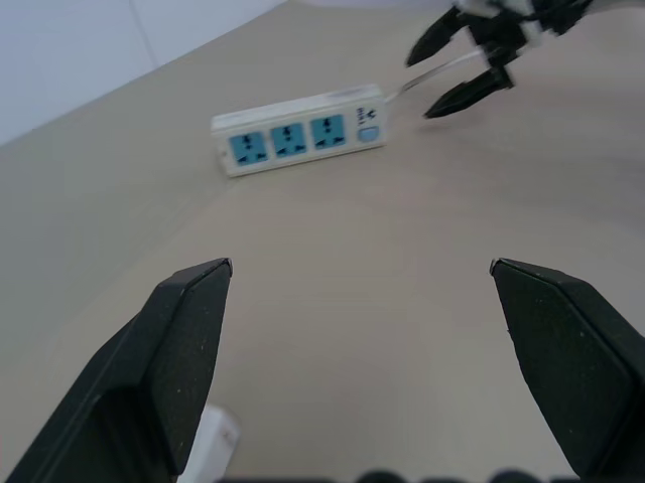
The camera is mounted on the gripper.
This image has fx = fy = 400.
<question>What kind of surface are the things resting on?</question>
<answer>They are on a plain, smooth beige surface.</answer>
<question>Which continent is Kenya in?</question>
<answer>Kenya is in Africa.</answer>
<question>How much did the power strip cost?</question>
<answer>I can't tell the power strip's price from the photo.</answer>
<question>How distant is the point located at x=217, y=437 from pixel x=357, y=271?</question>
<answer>15.2 centimeters</answer>
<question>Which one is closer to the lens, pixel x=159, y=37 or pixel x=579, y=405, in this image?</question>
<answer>pixel x=579, y=405</answer>
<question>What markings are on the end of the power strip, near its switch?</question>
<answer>Small dark printed markings</answer>
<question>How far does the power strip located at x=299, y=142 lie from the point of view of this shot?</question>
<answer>40.2 centimeters</answer>
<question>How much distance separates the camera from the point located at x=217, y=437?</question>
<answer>20.3 centimeters</answer>
